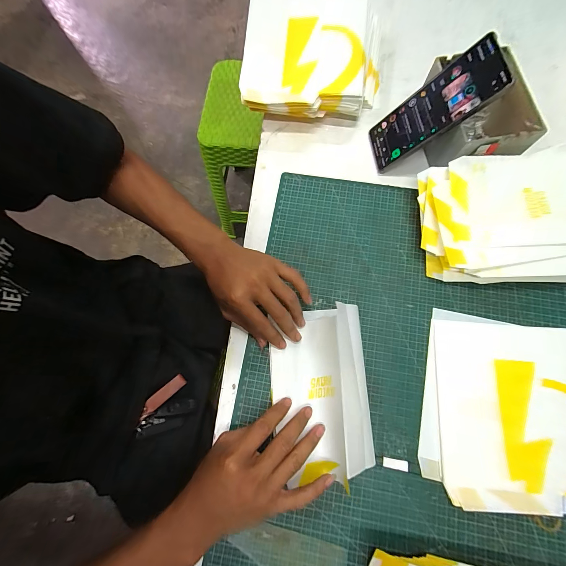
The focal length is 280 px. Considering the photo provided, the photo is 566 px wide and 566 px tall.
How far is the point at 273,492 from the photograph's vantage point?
0.26 m

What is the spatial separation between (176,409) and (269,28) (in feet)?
2.00

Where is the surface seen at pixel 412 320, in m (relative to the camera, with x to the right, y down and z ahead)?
(0.165, 0.048, 0.355)

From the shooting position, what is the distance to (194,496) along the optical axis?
264mm

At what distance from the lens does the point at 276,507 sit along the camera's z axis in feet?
0.86

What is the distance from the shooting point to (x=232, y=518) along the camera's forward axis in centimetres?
25.7

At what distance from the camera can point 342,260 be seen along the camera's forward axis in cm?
37.9

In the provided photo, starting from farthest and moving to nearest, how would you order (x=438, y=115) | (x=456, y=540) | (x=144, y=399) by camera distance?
1. (x=144, y=399)
2. (x=438, y=115)
3. (x=456, y=540)

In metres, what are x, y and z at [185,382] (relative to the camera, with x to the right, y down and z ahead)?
(-0.158, 0.161, 0.453)

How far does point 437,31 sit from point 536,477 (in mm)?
654

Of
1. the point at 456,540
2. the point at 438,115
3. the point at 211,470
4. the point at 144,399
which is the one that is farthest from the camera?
the point at 144,399

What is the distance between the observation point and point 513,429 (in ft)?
1.04

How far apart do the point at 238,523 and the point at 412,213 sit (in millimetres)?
413

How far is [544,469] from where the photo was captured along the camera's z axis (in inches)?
11.86

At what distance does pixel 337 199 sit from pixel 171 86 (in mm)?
1527

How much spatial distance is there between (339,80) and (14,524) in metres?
1.45

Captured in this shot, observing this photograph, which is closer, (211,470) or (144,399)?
(211,470)

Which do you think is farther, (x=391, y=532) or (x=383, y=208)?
(x=383, y=208)

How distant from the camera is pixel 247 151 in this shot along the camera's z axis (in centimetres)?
69.3

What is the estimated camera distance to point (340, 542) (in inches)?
11.67

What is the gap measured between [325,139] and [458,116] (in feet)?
0.58

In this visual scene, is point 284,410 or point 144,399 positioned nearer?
point 284,410

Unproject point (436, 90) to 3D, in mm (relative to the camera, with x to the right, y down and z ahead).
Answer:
(195, -244, 352)
